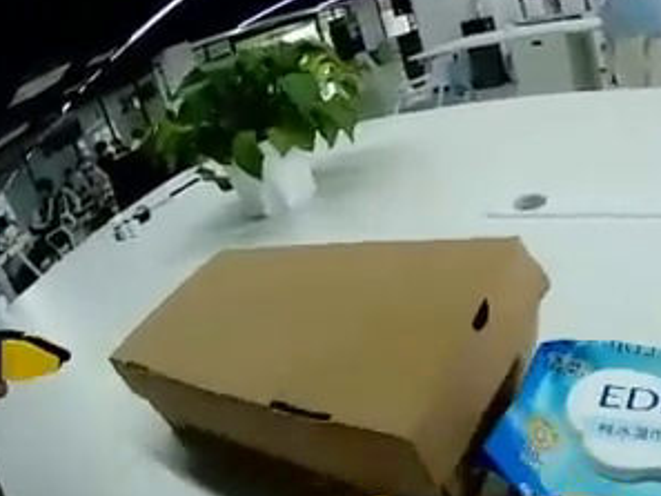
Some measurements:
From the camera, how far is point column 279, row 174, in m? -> 0.785 metres, roughly.
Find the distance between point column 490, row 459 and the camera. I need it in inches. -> It's about 7.2 inches away.
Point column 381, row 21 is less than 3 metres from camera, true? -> no
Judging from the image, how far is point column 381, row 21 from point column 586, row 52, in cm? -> The distance is about 350.4 centimetres.
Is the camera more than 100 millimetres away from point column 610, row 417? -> yes
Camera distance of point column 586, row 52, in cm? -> Roughly 273.6 centimetres.
